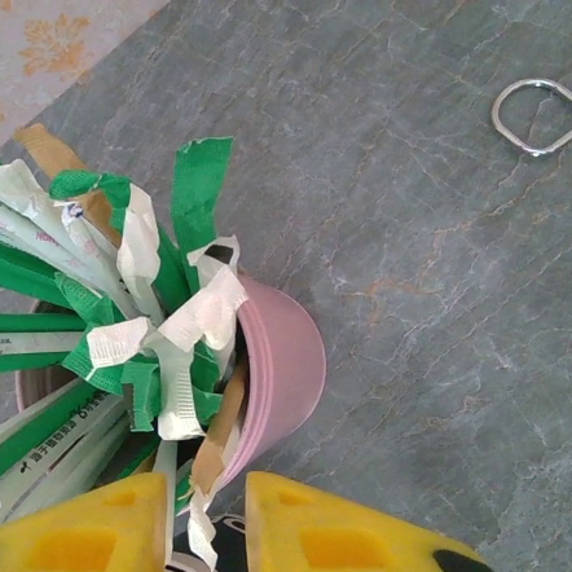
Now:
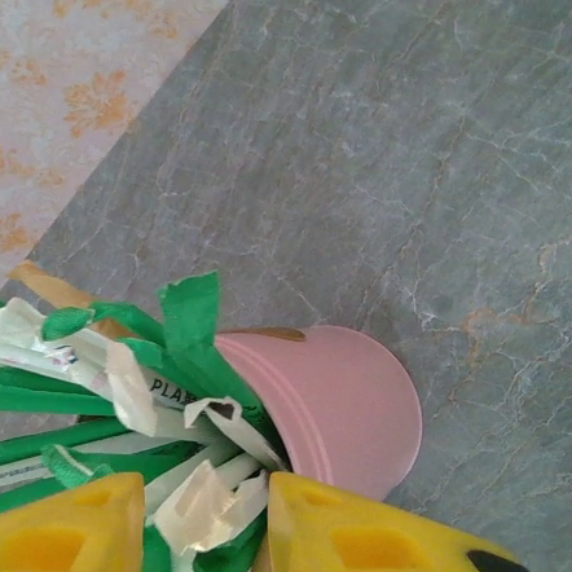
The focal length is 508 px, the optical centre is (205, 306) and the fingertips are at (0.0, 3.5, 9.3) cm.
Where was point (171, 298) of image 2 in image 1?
[187, 159]
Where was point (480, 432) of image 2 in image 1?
[372, 383]
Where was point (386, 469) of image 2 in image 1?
[293, 411]
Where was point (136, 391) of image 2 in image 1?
[149, 231]
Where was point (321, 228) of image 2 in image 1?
[257, 196]
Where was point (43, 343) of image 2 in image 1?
[44, 203]
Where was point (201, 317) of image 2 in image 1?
[209, 181]
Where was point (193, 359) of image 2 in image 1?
[191, 221]
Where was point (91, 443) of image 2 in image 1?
[49, 332]
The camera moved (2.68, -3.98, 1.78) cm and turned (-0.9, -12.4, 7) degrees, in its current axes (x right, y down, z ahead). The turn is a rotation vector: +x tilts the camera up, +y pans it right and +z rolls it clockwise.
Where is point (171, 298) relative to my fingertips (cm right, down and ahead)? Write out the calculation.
Match in image 1: (187, 159)
Lens distortion: small
Corrected for the turn = (187, 159) rotated by (0.9, 12.4, -7) degrees = (279, 145)
Disparity in y = 145 - 298 = -153 px
Pixels from centre = 145 - 306 = -161 px
Depth = (focal length × move down - pixels from centre × move ahead) / disparity = (508 × (-3.98) - (-161) × 1.78) / (-153) = (-2021.84 - (-286.58)) / (-153) = -1735.26 / (-153) = 11.3 cm
Right of the camera = (x - centre x) × depth / focal length = (171 - 205) × 11.3 / 508 = -0.8 cm
Down from the camera = (y - centre y) × depth / focal length = (298 - 306) × 11.3 / 508 = -0.2 cm
From the fingertips = (right, down, depth) - fingertips = (-0.8, -0.2, 11.3) - (0.0, 3.5, 9.3) = (-0.8, -3.7, 2.0) cm
Between the fingers? no
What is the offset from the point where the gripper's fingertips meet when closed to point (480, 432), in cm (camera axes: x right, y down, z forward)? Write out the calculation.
Match in image 1: (372, 383)
Lens distortion: small
Corrected for the turn = (372, 383) rotated by (0.9, 12.4, -7) degrees = (514, 352)
Disparity in y = 352 - 432 = -80 px
Pixels from centre = 352 - 306 = 46 px
Depth = (focal length × move down - pixels from centre × move ahead) / disparity = (508 × (-3.98) - 46 × 1.78) / (-80) = (-2021.84 - 81.88) / (-80) = -2103.72 / (-80) = 26.3 cm
Right of the camera ≈ 14.4 cm
Down from the camera ≈ 6.6 cm
From the fingertips = (right, down, depth) - fingertips = (14.4, 6.6, 26.3) - (0.0, 3.5, 9.3) = (14.4, 3.1, 17.0) cm
Between the fingers? no
